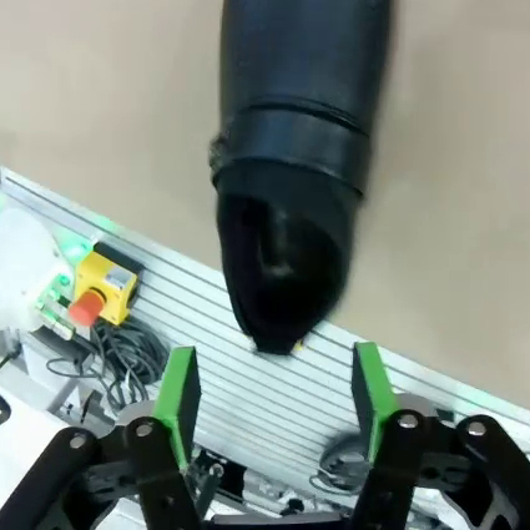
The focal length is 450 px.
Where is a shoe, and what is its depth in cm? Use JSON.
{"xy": [301, 117], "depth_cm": 18.2}
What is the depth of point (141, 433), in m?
0.10
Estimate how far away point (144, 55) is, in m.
0.27
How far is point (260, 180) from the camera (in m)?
0.18
